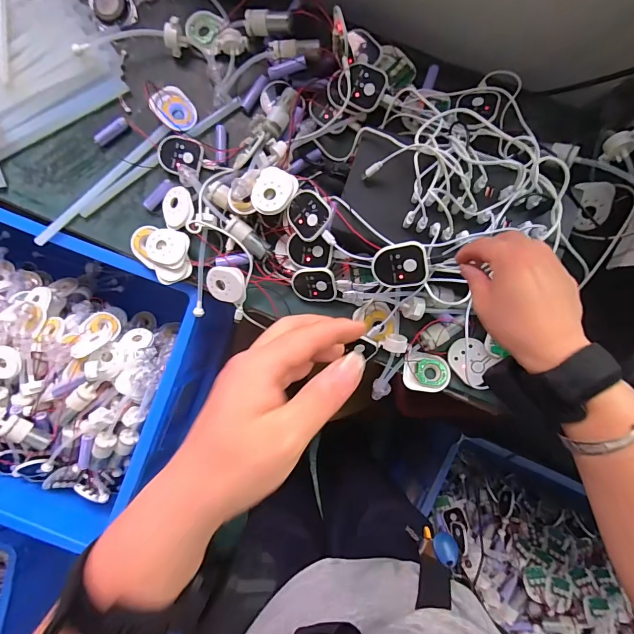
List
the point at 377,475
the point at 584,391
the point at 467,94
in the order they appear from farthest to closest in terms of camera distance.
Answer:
1. the point at 377,475
2. the point at 467,94
3. the point at 584,391

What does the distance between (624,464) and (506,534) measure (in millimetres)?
685

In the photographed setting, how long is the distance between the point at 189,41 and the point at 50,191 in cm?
28.7

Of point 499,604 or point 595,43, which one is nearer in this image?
point 595,43

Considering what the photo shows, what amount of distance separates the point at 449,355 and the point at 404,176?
22.9 cm

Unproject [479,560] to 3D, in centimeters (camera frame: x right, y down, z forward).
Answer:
(32.5, 48.8, 73.8)

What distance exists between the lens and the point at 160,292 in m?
0.76

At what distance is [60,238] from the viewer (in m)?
0.53

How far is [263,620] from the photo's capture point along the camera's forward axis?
352 millimetres

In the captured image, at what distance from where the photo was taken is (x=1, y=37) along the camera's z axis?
482mm

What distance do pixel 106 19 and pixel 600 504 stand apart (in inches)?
29.74

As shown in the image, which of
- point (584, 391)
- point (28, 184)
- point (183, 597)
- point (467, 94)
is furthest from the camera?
point (28, 184)

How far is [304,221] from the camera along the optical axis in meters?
0.44

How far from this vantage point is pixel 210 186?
47.7 cm

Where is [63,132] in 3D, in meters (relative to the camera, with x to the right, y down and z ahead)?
(-0.357, -0.260, 0.518)

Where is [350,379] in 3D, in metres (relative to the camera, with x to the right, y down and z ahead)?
(0.017, 0.031, 0.182)

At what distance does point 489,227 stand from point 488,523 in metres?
0.70

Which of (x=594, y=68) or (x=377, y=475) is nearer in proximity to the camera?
(x=594, y=68)

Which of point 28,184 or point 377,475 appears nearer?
point 28,184

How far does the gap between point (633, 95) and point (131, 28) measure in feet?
2.24

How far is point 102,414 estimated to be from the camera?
1.690 feet

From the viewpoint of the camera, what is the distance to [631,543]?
228 millimetres

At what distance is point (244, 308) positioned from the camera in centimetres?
50.6
